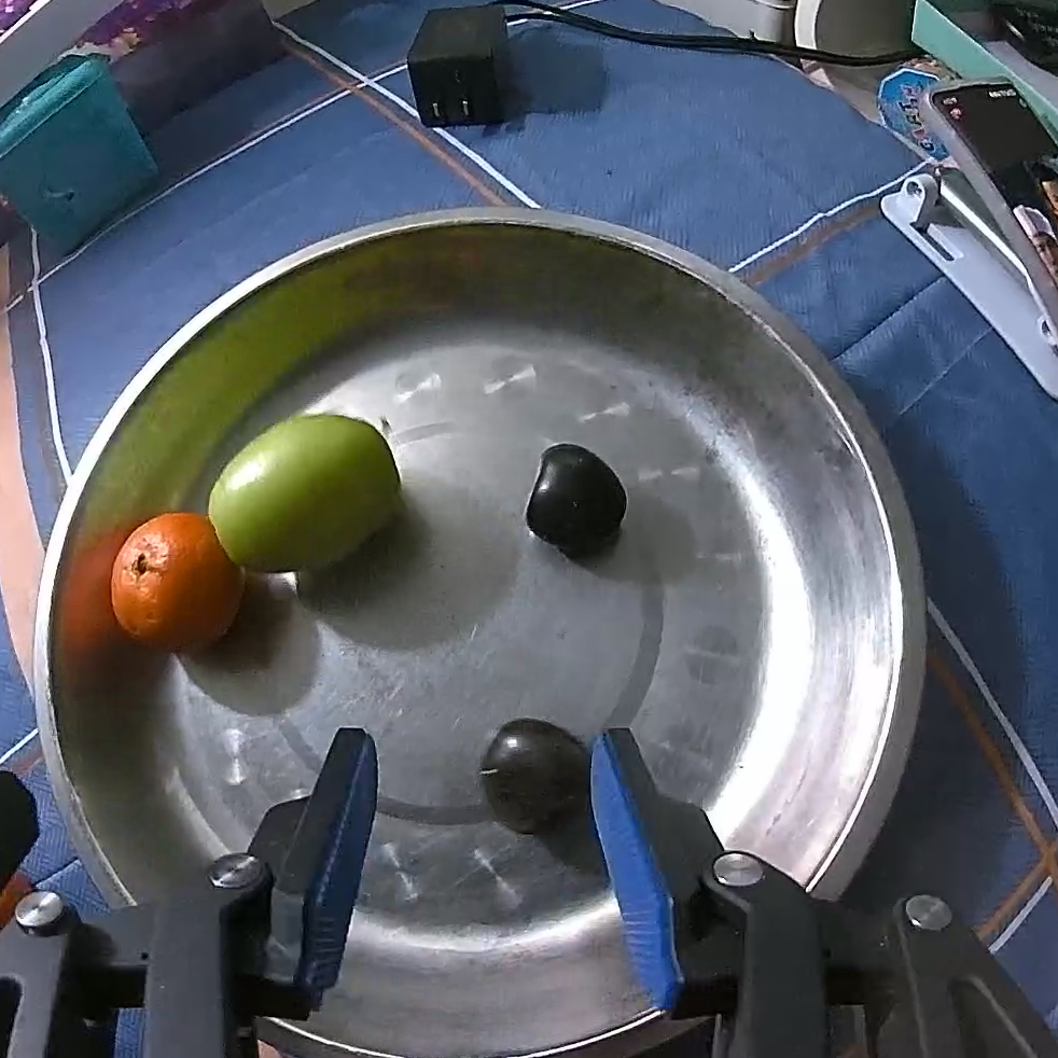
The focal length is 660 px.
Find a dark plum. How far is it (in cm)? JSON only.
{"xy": [576, 501], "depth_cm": 16.1}
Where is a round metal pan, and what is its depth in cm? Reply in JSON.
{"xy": [892, 506], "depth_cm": 13.3}
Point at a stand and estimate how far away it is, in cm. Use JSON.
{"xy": [971, 279], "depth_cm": 18.4}
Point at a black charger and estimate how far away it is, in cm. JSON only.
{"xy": [461, 70], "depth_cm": 21.5}
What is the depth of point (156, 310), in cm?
23.2
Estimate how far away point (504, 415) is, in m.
0.194
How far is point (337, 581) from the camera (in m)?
0.185
